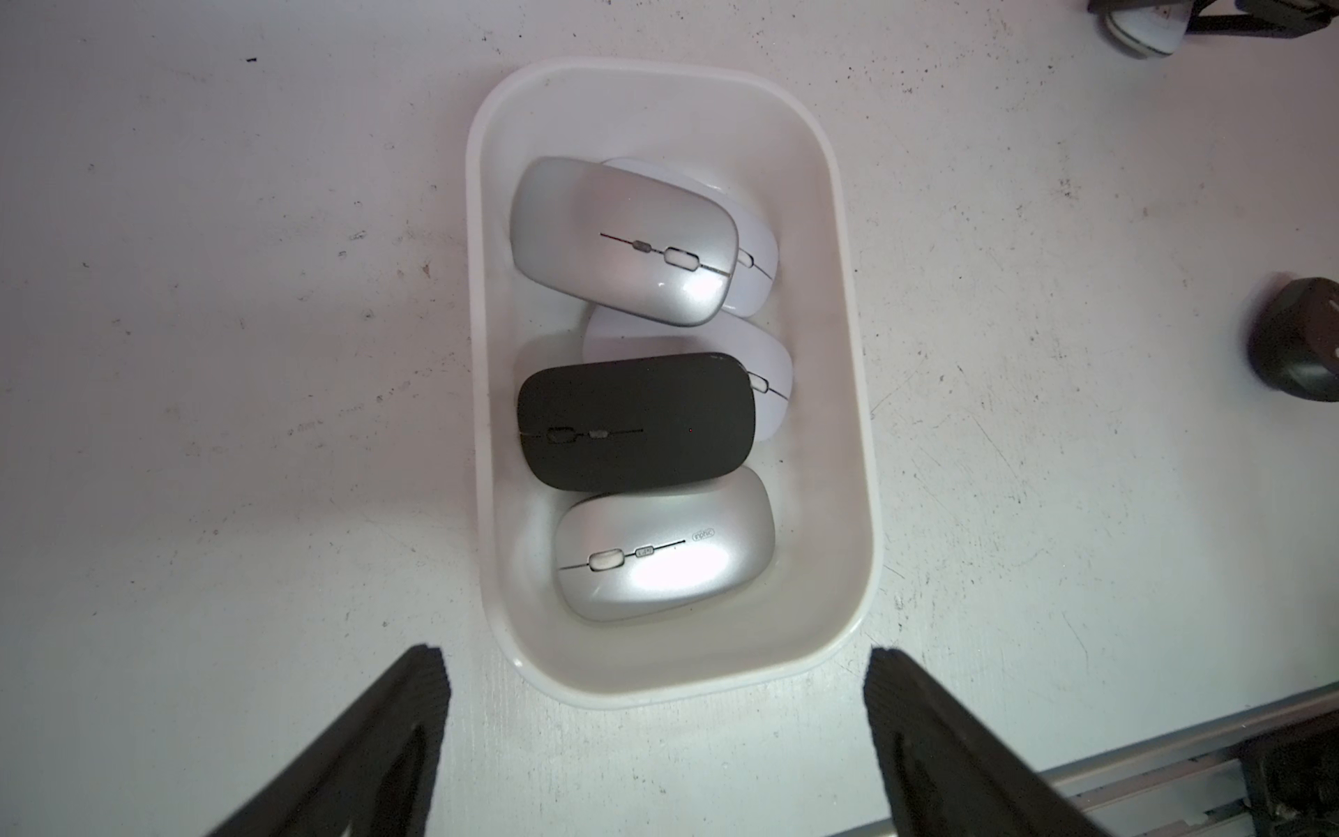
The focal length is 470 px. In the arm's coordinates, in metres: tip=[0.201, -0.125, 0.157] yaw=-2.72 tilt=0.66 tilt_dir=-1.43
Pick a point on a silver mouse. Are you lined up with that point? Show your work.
Silver mouse: pixel (663, 558)
Spot straight below the gripper: (617, 573)
Gap right in the image ≈ 0.021 m
Gap up in the image ≈ 0.006 m
Image right, in the arm's axes = (cos(yaw), sin(yaw)) = (cos(-2.72), sin(-2.72)) = (-0.912, -0.409)
Image up, in the arm's axes = (-sin(yaw), cos(yaw)) = (0.409, -0.912)
Move = gap right × image right + gap up × image up = 0.021 × (-0.912, -0.409) + 0.006 × (0.409, -0.912) = (-0.017, -0.014) m
Goal = tip + move = (0.201, -0.125) + (-0.017, -0.014) = (0.184, -0.139) m
Distance to move = √((-0.017)² + (-0.014)²) = 0.022 m
Lined up (within 0.02 m)? 0.022 ≥ 0.02, so no
